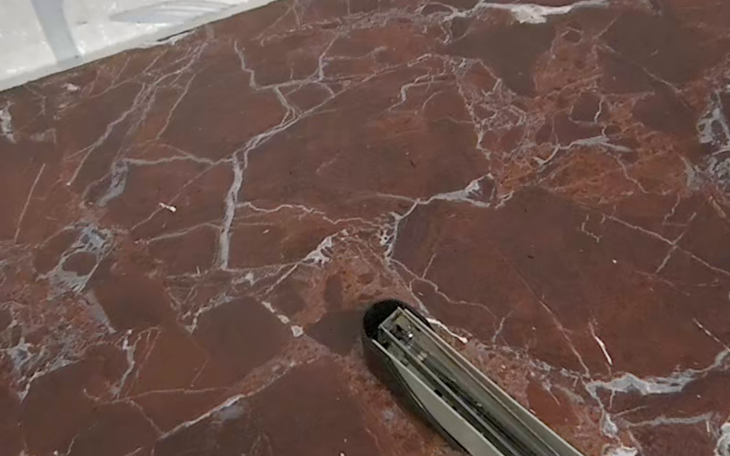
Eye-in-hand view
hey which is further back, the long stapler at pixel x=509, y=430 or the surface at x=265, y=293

The surface at x=265, y=293.

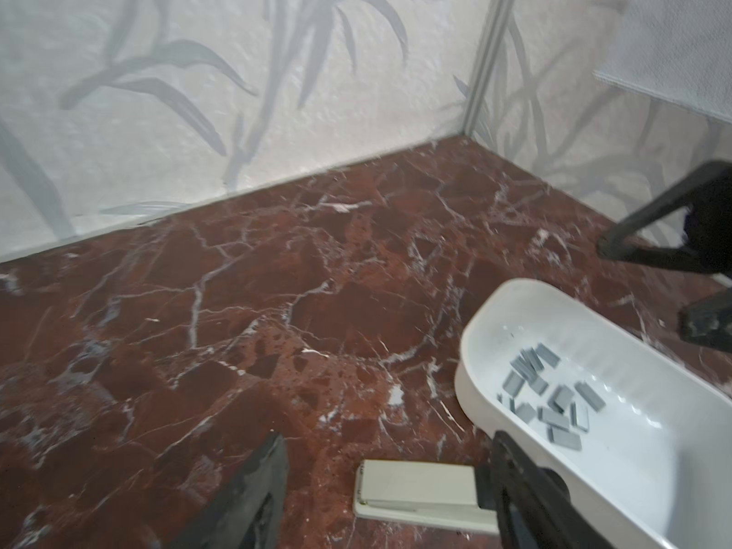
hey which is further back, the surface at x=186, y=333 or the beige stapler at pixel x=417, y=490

The surface at x=186, y=333.

